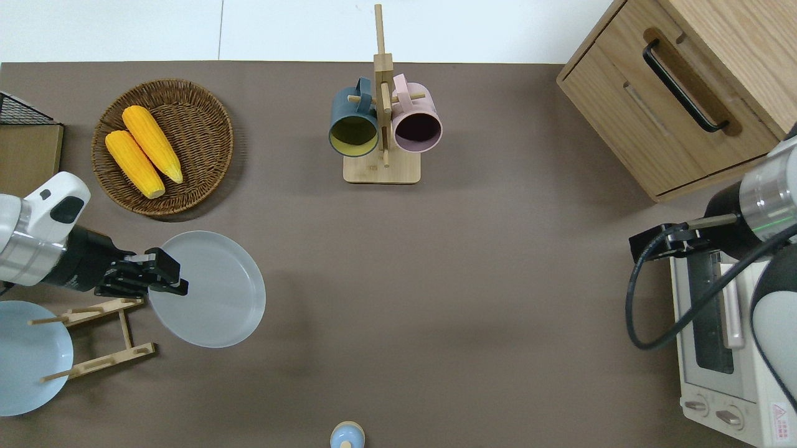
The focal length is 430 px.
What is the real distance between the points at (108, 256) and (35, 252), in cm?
7.3
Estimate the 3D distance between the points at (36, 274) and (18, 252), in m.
0.03
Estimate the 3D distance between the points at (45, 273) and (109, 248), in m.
0.07
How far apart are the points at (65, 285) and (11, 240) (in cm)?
8.7
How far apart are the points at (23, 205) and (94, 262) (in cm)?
9.0
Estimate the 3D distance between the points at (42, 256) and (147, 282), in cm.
13.1
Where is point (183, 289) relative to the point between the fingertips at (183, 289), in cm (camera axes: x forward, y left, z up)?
-1.6, -0.8, 0.2
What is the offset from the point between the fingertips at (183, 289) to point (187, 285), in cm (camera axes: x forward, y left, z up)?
-1.3, -1.2, 0.6
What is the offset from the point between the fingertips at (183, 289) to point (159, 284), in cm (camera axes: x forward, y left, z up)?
-5.2, 0.8, 1.5
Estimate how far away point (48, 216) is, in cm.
45.7
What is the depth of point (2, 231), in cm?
42.9
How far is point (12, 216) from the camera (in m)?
0.45
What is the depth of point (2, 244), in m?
0.43
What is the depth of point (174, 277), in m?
0.61
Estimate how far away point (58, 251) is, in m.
0.48
